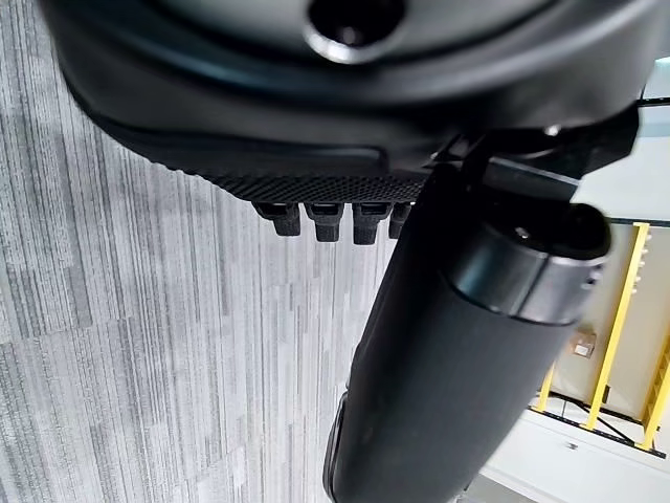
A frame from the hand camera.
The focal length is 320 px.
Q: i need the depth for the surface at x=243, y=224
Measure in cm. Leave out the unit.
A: 76.7
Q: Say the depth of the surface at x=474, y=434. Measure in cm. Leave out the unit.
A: 7.0
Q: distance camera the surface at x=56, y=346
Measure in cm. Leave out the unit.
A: 52.4
